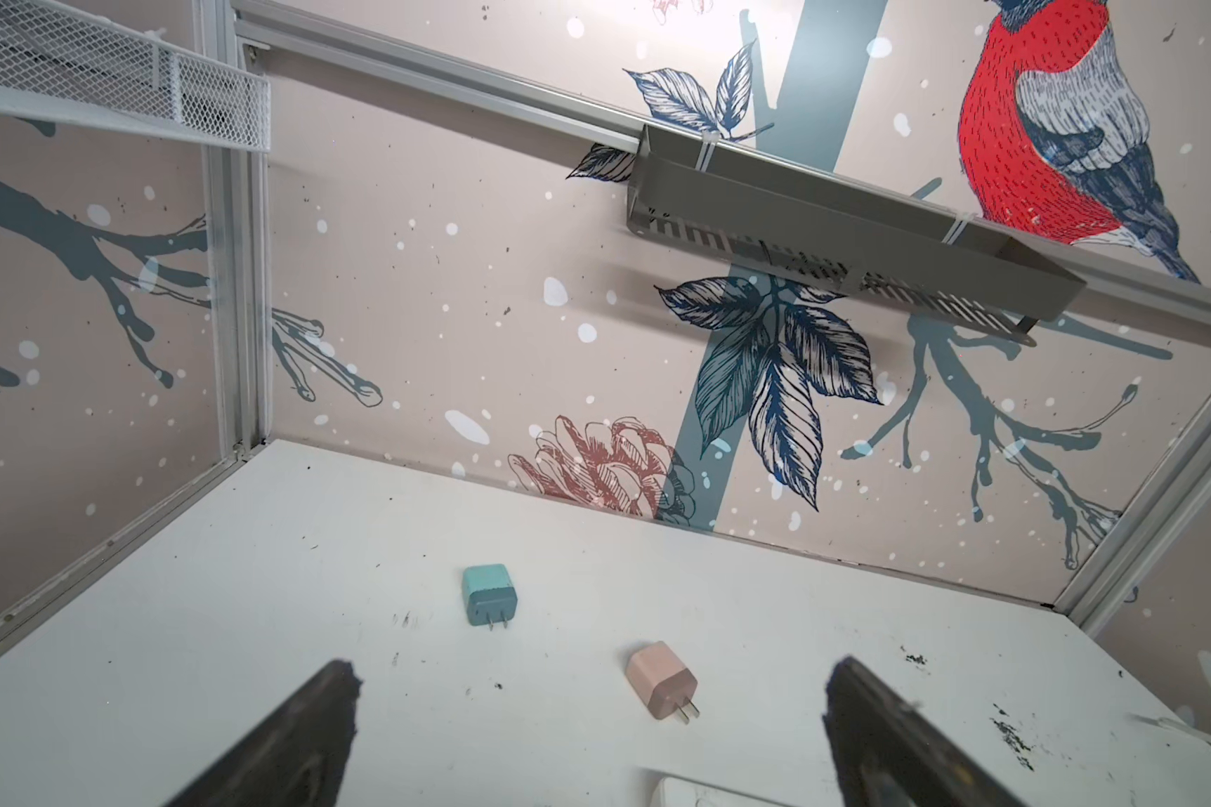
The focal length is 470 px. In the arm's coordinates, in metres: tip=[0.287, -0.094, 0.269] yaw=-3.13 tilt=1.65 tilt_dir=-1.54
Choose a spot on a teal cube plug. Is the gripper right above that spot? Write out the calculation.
Teal cube plug: pixel (490, 595)
Where the gripper would land: below the picture
Offset right in the picture: about -0.027 m
Offset up in the picture: about 0.265 m
Picture right, in the arm's axes = (cos(yaw), sin(yaw)) = (cos(-3.13), sin(-3.13)) = (-1.000, -0.012)
Picture up, in the arm's axes = (-sin(yaw), cos(yaw)) = (0.012, -1.000)
Move = offset right * picture right + offset up * picture up = -0.027 * (-1.000, -0.012) + 0.265 * (0.012, -1.000) = (0.030, -0.265) m
Target = tip + move = (0.287, -0.094) + (0.030, -0.265) = (0.317, -0.359) m
Distance to move = sqrt(0.030^2 + (-0.265)^2) = 0.267 m
Lined up (within 0.02 m)? 0.267 >= 0.02, so no
